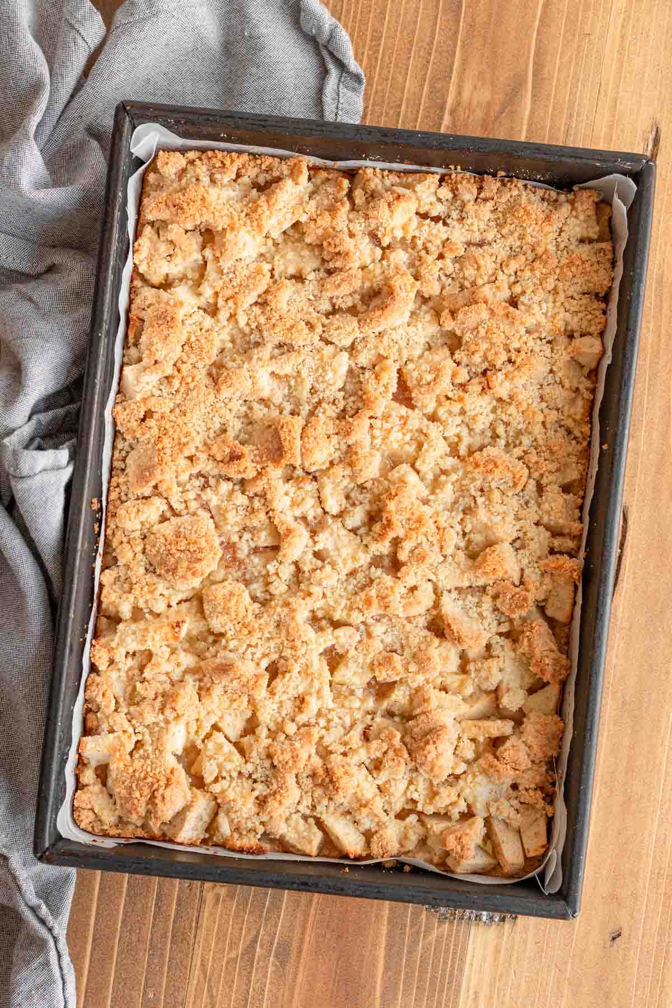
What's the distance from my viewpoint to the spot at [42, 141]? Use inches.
24.9 inches
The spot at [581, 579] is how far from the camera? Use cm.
57.9 centimetres
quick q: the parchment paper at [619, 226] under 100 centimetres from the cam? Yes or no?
yes
